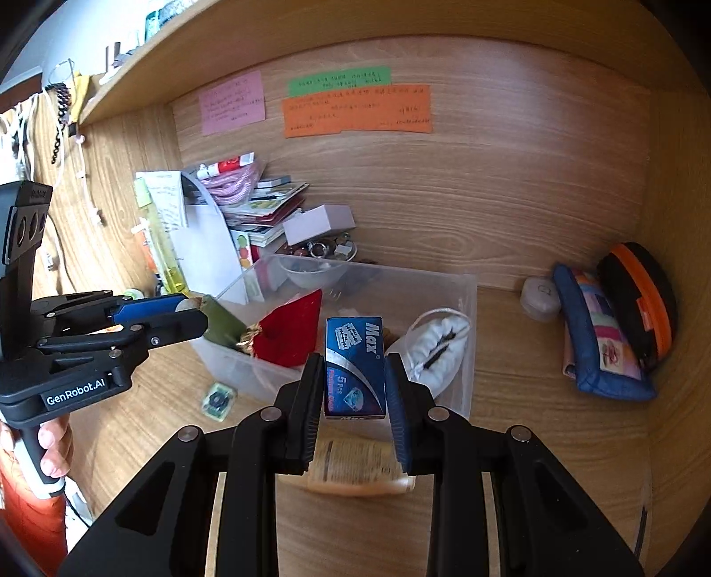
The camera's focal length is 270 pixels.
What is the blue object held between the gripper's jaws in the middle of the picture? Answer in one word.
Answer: Box
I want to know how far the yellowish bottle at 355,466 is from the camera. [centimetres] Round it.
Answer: About 17 cm from the camera.
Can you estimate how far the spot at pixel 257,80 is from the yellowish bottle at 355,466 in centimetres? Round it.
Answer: It comes to 48 cm.
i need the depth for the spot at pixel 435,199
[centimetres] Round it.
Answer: Its depth is about 33 cm.
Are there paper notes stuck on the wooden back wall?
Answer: Yes, several colored ones.
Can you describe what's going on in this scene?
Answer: Black grippers are working at a wooden desk nook, with one holding a small blue box over a clear plastic bin that has a red pouch and other items in it. A stack of books and papers sits to the left, and a couple of pouches or cases rest on the right. Colored paper notes are stuck to the wooden back panel.
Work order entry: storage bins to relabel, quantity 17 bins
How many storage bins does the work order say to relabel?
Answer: The work order says to relabel 17 bins.
